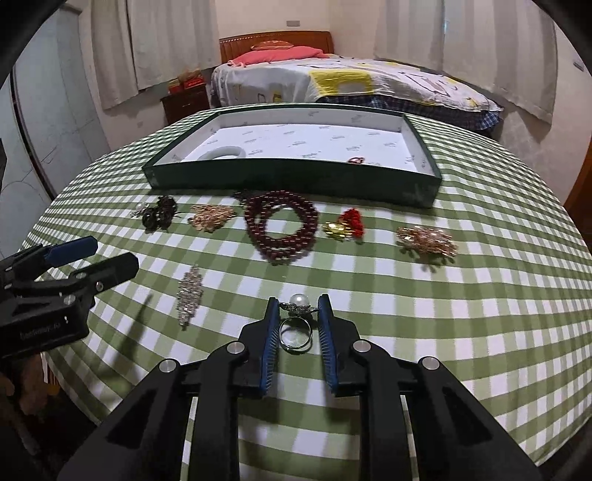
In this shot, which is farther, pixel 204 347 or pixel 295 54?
pixel 295 54

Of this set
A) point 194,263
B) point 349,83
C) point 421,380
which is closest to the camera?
point 421,380

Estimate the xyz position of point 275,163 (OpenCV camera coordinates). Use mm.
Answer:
(-20, -72, 185)

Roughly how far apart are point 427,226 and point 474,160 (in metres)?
0.233

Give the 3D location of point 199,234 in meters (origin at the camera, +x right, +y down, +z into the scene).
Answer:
(-0.084, -0.011, 0.181)

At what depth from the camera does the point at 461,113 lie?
2.500 feet

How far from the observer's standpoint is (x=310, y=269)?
15.1cm

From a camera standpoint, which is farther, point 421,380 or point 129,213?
point 129,213

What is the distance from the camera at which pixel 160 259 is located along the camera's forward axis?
0.165 meters

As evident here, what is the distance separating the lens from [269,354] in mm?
80

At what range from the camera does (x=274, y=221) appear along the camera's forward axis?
0.185m

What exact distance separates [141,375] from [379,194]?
230 mm

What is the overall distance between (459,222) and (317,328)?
0.535 ft

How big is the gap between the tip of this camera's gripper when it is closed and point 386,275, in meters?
0.062

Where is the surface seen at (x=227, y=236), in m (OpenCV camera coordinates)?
(-0.057, -0.009, 0.177)

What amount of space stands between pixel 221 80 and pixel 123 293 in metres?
2.030

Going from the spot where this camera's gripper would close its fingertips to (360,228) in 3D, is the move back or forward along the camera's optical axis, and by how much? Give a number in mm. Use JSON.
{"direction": "forward", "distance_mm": 33}

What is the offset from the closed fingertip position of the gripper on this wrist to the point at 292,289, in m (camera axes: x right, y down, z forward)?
(-0.005, -0.010, 0.013)

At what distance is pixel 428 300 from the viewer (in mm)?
127

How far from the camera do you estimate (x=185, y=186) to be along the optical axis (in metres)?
0.230

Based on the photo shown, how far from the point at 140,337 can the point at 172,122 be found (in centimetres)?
232.4

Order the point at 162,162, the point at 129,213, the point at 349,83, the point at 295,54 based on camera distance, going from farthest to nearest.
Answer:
the point at 295,54 > the point at 349,83 > the point at 162,162 > the point at 129,213

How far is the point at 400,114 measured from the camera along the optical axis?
0.288 meters

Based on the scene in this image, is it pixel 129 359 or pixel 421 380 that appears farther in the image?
pixel 129 359

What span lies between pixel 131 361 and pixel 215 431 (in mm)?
116

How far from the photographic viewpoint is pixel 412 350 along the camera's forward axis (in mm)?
107

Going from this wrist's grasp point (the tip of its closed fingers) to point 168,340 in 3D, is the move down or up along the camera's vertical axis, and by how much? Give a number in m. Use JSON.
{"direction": "down", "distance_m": 0.023}
